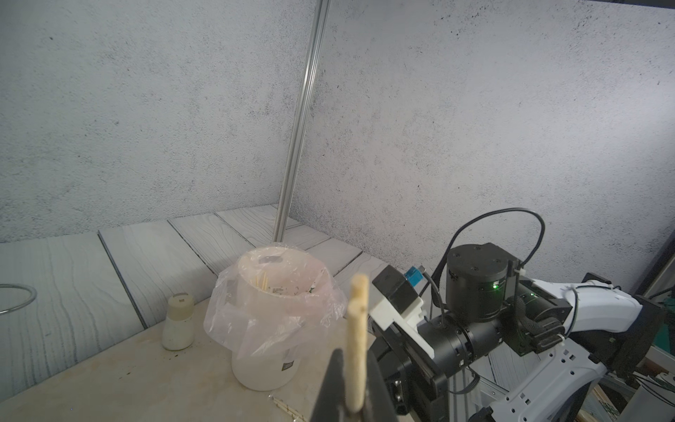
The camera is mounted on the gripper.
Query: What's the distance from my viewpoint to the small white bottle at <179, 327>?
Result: 51 cm
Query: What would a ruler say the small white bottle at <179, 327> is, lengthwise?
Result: 12 cm
